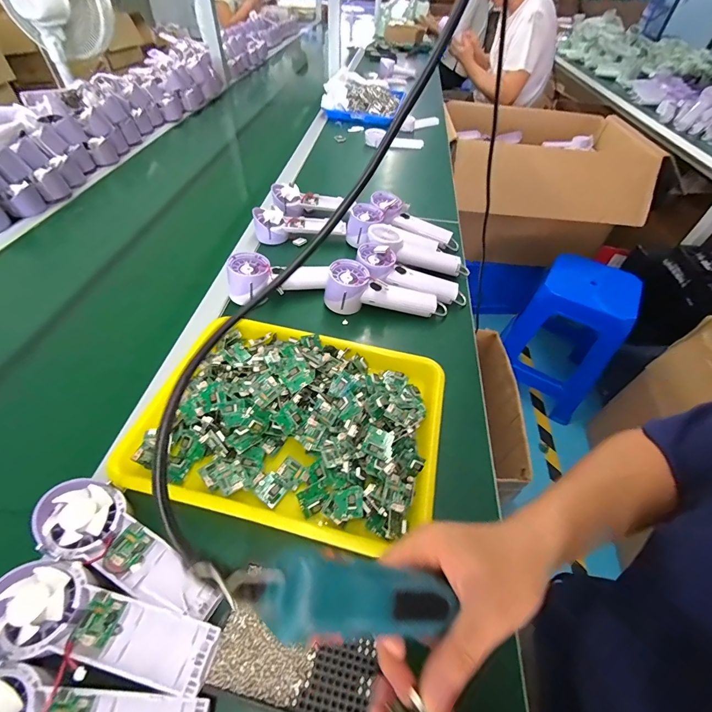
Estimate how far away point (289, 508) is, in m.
0.381
